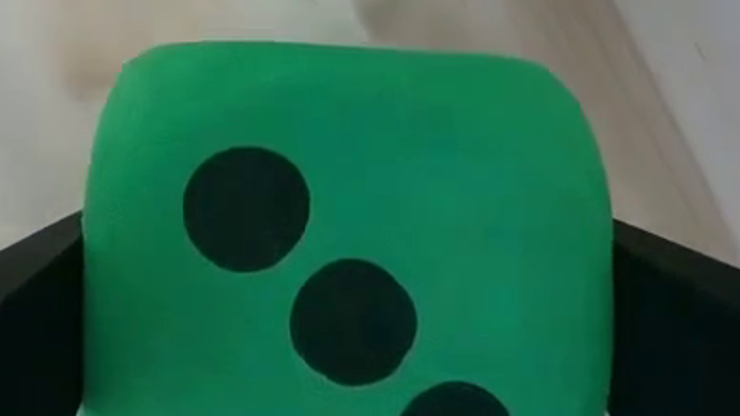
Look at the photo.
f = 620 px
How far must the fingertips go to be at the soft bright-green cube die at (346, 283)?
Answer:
28 mm.
